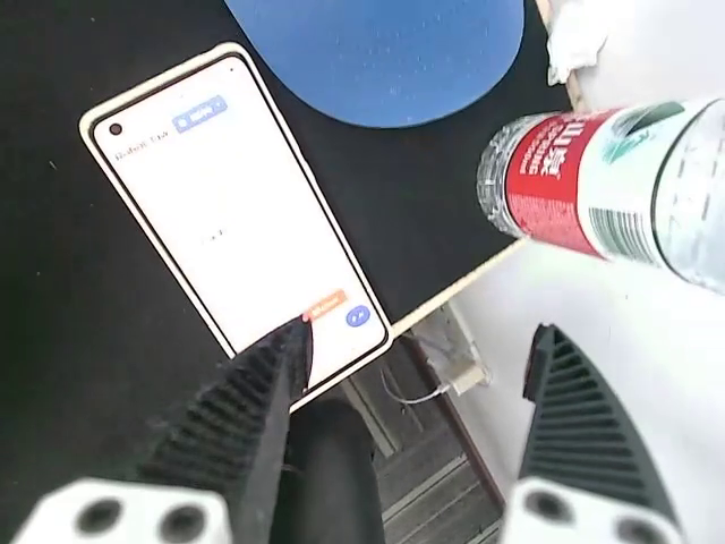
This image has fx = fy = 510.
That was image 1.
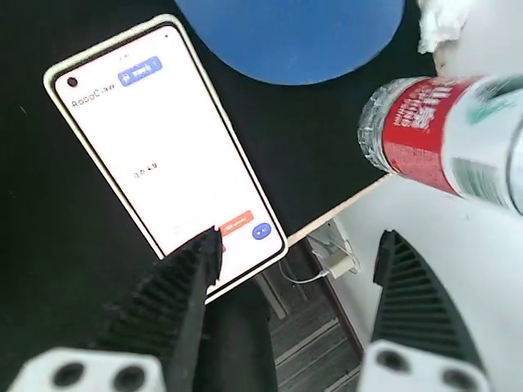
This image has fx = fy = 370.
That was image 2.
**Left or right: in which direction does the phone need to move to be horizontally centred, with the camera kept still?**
right

